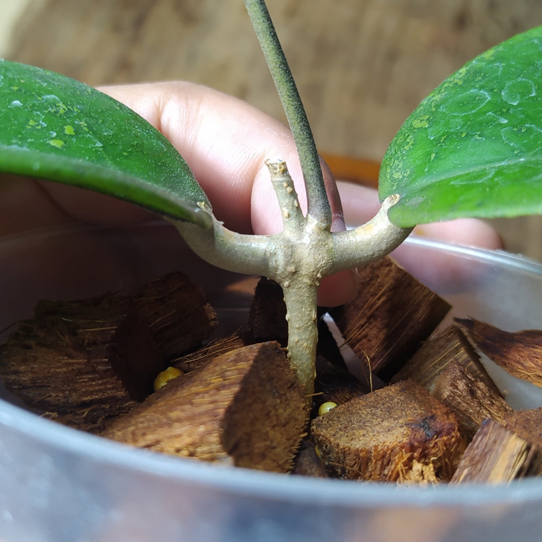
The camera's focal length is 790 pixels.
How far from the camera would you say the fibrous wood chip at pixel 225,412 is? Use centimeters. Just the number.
11.0
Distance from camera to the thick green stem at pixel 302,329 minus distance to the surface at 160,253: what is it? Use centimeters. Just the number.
-3.7
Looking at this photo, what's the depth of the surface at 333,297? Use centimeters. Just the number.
14.8
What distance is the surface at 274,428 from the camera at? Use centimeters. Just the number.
11.6
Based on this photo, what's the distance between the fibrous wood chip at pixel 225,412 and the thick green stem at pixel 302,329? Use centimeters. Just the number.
2.6
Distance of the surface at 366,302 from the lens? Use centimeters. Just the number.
15.2
